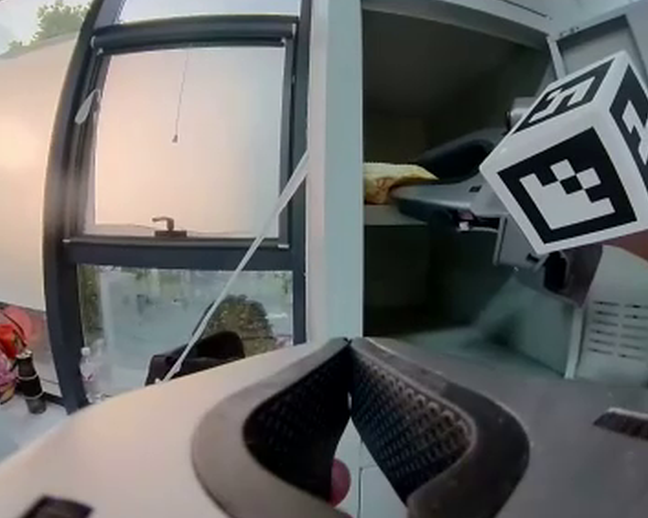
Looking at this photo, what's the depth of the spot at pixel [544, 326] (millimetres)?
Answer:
299 millimetres
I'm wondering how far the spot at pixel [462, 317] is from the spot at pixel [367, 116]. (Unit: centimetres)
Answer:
47.0 centimetres
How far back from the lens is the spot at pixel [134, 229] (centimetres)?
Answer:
90.2 centimetres
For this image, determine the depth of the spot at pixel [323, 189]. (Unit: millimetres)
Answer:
201 millimetres
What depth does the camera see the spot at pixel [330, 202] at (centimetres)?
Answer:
19.9 centimetres
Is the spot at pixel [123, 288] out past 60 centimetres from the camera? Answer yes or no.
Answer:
Yes
